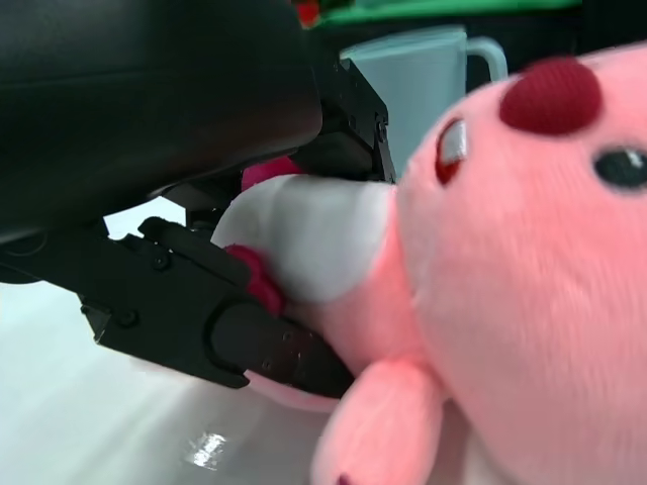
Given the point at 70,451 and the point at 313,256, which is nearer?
the point at 313,256

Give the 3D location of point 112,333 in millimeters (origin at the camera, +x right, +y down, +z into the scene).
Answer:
(-43, 18, 78)

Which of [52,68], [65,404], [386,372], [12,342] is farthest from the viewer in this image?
[12,342]

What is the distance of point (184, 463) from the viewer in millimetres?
134

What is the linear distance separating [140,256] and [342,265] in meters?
0.05

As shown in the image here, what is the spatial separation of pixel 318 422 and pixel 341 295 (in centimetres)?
6.4

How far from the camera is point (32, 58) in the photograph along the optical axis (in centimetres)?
4.9

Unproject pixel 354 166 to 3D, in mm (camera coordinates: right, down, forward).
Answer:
(8, -25, 130)

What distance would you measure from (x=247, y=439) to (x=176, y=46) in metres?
0.12

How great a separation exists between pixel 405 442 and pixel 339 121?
82 millimetres

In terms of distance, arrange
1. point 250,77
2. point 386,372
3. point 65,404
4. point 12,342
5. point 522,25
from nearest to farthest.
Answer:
point 250,77 → point 386,372 → point 65,404 → point 12,342 → point 522,25

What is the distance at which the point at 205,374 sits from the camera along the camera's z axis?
3.56 inches

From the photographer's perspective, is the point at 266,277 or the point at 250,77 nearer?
the point at 250,77

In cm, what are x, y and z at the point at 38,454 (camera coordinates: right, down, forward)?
(-10.9, 8.0, 14.9)

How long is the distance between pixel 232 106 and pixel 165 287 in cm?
4.0

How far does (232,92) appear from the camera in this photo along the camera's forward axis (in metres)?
0.07

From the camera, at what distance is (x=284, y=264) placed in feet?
0.37

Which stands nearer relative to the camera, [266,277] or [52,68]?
[52,68]

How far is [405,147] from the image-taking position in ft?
0.82

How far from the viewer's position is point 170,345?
3.36 inches

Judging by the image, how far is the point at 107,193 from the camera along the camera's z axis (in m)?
0.06

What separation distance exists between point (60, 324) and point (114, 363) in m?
0.06

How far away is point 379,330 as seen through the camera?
0.316ft
